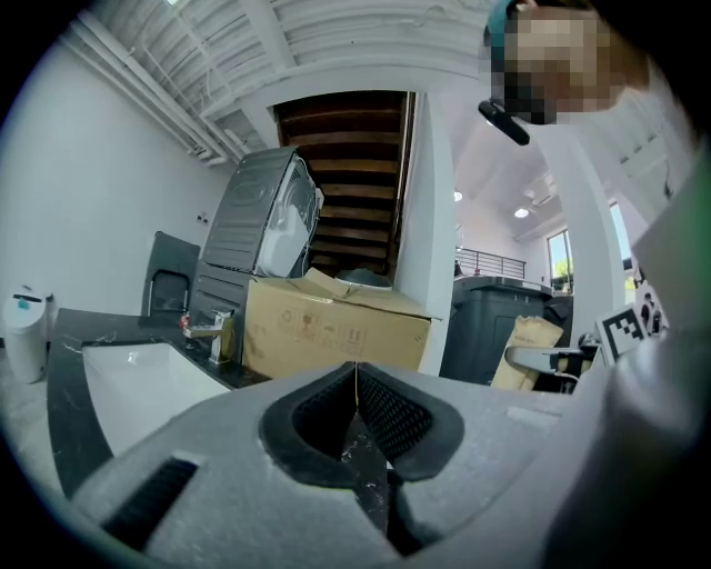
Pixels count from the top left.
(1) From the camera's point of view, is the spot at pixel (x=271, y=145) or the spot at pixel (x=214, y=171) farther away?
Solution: The spot at pixel (x=214, y=171).
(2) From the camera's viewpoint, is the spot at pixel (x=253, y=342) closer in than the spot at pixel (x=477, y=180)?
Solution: Yes.
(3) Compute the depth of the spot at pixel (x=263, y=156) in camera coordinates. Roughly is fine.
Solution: 0.90 meters.
